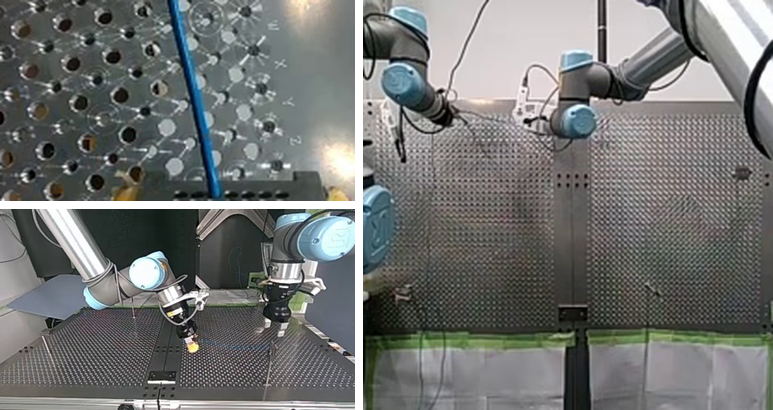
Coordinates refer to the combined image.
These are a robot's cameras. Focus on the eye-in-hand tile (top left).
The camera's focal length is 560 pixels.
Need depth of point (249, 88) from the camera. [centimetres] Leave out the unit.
28.2
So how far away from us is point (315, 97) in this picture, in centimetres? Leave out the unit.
28.3
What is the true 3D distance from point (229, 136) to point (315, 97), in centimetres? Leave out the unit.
4.8
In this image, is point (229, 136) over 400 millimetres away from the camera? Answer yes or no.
no
